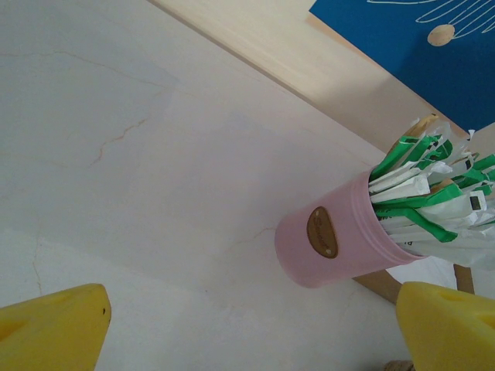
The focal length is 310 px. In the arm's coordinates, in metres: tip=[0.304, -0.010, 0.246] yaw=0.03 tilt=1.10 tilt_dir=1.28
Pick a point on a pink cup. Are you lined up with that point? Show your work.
Pink cup: pixel (341, 218)
Going straight down, the gripper lands at: (114, 346)
Error right in the picture ≈ 0.174 m
Error up in the picture ≈ 0.114 m
Picture right, in the arm's axes = (cos(yaw), sin(yaw)) = (cos(0.03), sin(0.03)) = (1.000, 0.030)
Picture up, in the arm's axes = (-sin(yaw), cos(yaw)) = (-0.030, 1.000)
Move = error right × picture right + error up × picture up = 0.174 × (1.000, 0.030) + 0.114 × (-0.030, 1.000) = (0.171, 0.119) m
New position = tip + move = (0.304, -0.010) + (0.171, 0.119) = (0.475, 0.109) m
Length of the move = √(0.171² + 0.119²) = 0.208 m
Lined up (within 0.02 m)? 0.208 ≥ 0.02, so no
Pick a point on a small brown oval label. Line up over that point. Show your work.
Small brown oval label: pixel (320, 228)
Going straight down, the gripper lands at: (114, 346)
Error right in the picture ≈ 0.175 m
Error up in the picture ≈ 0.115 m
Picture right, in the arm's axes = (cos(yaw), sin(yaw)) = (cos(0.03), sin(0.03)) = (1.000, 0.030)
Picture up, in the arm's axes = (-sin(yaw), cos(yaw)) = (-0.030, 1.000)
Move = error right × picture right + error up × picture up = 0.175 × (1.000, 0.030) + 0.115 × (-0.030, 1.000) = (0.172, 0.120) m
New position = tip + move = (0.304, -0.010) + (0.172, 0.120) = (0.476, 0.110) m
Length of the move = √(0.172² + 0.120²) = 0.210 m
Lined up before the move (within 0.02 m)? 0.210 ≥ 0.02, so no
